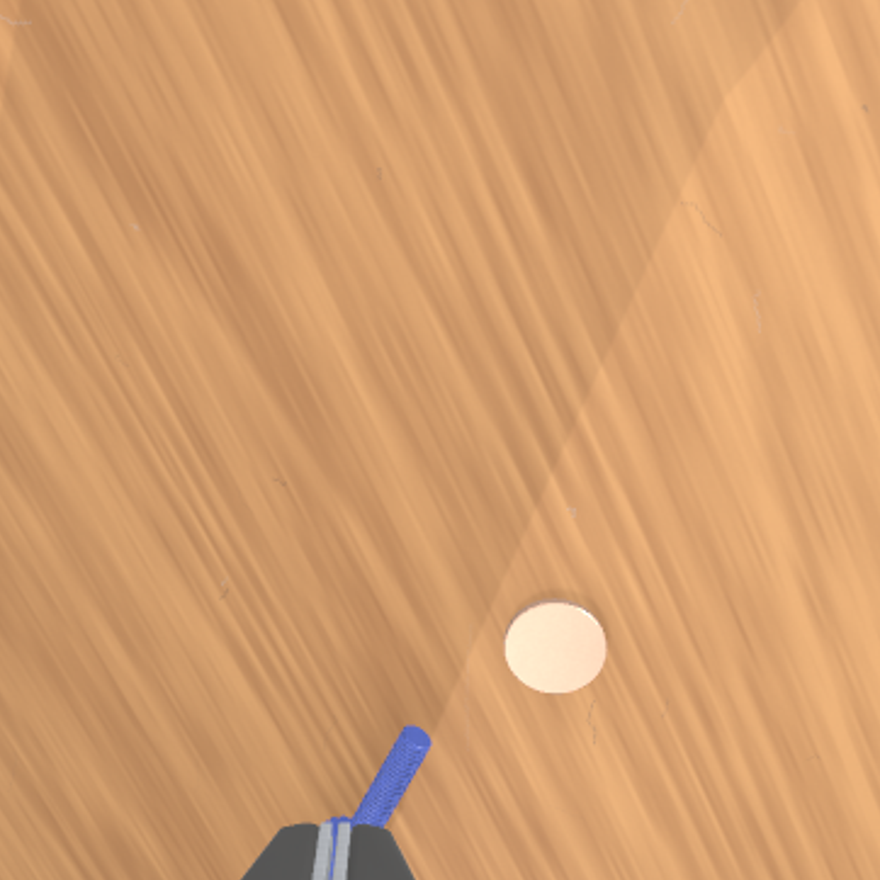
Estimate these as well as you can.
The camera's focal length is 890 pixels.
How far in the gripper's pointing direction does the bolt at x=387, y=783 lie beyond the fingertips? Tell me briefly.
Roughly 4.3 cm ahead of the tips.
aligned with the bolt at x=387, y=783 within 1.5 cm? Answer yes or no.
no
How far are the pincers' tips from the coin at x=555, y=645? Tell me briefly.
About 6.0 cm.
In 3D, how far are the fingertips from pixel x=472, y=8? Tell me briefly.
About 11.9 cm from pixel x=472, y=8.
